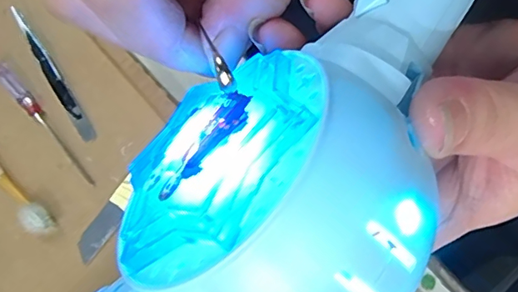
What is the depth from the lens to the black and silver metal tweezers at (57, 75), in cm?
39.5
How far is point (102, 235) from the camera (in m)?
0.373
